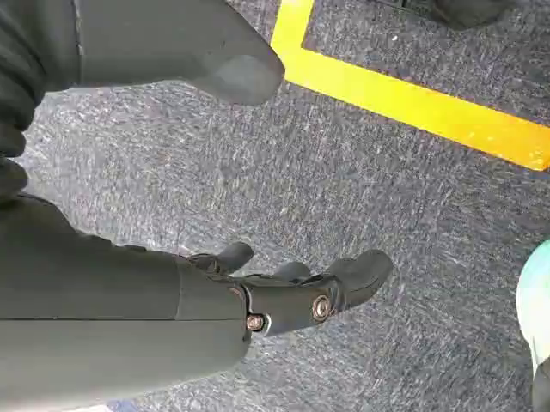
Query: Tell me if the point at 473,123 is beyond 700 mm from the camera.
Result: nope
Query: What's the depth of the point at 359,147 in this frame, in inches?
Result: Looks like 22.4 in.
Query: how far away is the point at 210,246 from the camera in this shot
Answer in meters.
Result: 0.762 m from the camera.
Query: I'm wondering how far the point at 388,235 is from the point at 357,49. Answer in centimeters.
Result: Just about 28.6 cm.
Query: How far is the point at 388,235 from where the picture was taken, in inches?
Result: Roughly 22.8 in from the viewpoint.
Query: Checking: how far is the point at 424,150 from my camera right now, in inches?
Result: Looks like 20.7 in.
